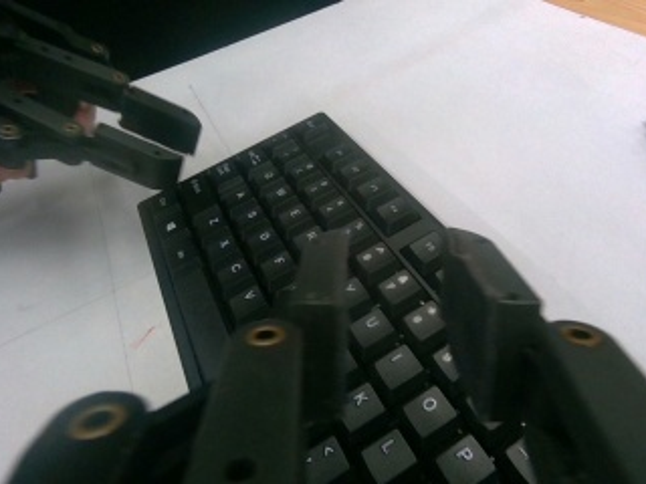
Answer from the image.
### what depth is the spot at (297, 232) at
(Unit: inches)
8 inches

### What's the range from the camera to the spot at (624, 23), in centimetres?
31 centimetres

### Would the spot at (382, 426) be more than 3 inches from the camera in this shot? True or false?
true

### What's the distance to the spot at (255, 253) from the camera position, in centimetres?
21 centimetres

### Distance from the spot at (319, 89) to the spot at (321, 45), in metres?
0.07 metres

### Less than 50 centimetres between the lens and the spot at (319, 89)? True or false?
true

